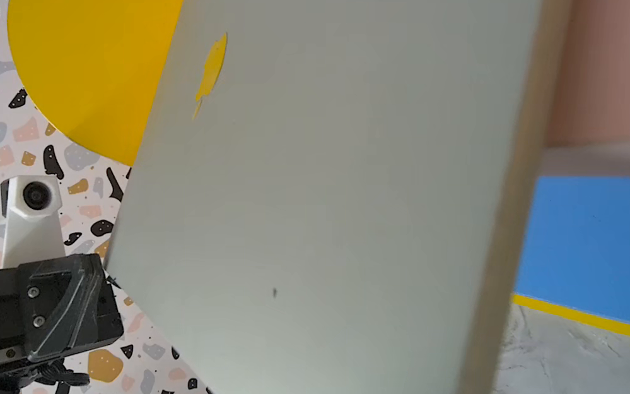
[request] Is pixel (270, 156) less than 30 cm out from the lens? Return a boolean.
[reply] true
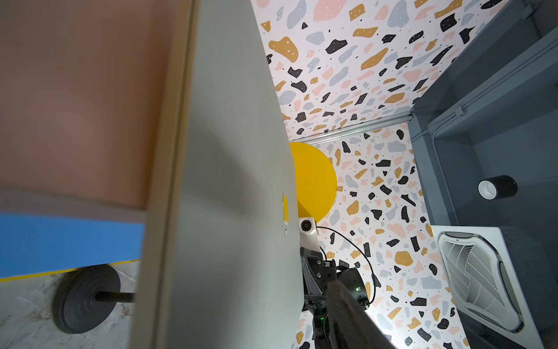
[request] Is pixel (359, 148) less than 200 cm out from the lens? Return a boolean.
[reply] true
